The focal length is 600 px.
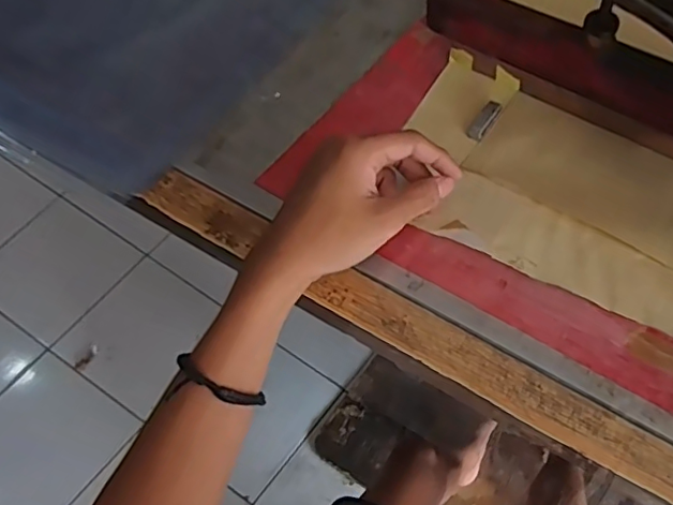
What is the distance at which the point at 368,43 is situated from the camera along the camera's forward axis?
523 mm

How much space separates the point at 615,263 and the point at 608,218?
1.45 inches

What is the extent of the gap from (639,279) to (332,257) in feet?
0.664

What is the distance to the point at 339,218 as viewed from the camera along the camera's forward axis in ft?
1.218

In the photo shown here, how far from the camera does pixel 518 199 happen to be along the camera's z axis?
41.7cm

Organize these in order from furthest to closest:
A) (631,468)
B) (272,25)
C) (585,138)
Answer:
(272,25) → (585,138) → (631,468)

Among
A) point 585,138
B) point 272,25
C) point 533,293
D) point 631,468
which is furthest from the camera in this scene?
point 272,25

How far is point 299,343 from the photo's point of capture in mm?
1248

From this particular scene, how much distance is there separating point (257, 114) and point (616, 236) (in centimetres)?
27.9

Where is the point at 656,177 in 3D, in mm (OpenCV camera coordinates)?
(232, -54, 408)

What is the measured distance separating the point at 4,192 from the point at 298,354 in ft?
3.508

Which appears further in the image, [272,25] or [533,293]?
[272,25]

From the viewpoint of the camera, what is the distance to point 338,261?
0.379m

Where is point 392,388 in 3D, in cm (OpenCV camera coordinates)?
(12.6, 29.0, 122.8)

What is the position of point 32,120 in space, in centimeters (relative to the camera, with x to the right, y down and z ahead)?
(-21.0, -8.8, 49.8)

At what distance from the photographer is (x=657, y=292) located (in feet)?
1.190

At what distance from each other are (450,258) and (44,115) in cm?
31.6

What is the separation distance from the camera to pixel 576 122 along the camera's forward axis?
445 mm

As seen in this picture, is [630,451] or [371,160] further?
[371,160]

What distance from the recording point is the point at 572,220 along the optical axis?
40.3cm

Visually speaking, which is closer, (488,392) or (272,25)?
(488,392)

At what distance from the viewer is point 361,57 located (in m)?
0.514

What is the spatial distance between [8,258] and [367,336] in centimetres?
139.7
